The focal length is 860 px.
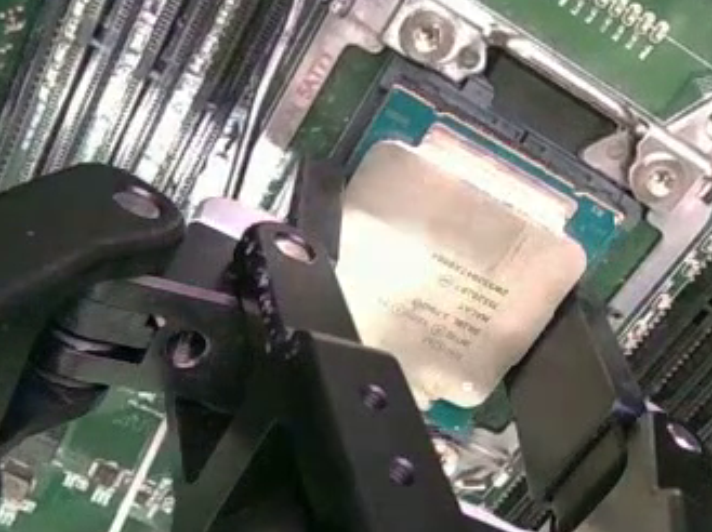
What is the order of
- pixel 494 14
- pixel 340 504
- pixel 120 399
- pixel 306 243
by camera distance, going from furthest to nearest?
pixel 120 399 > pixel 494 14 > pixel 306 243 > pixel 340 504

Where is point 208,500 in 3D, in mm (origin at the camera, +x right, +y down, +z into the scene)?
(-17, 27, 96)

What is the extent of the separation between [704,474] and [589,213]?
5.2 centimetres

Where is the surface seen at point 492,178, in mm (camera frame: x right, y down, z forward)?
(22, -14, 140)

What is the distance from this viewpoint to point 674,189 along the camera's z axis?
0.14 meters

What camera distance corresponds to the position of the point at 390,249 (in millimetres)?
143

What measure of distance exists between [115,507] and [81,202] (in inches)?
4.31

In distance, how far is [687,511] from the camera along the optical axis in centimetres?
9.6

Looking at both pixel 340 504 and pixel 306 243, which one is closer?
pixel 340 504

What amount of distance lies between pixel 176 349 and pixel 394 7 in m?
0.07

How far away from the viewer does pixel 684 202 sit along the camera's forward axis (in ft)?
0.49

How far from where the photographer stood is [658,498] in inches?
3.95

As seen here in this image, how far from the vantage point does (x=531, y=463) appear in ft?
0.45

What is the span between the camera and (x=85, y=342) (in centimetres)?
10.0

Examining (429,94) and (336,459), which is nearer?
(336,459)

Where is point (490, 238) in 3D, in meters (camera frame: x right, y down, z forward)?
(0.022, -0.004, 0.141)

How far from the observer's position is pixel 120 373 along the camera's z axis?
0.10 metres

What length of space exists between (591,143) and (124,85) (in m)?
0.08

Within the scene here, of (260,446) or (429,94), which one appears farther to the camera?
(429,94)

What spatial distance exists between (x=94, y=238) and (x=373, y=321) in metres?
0.06

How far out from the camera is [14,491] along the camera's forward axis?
0.615ft

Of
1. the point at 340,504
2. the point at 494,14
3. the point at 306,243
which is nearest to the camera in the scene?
the point at 340,504

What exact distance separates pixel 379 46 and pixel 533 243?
0.04 meters
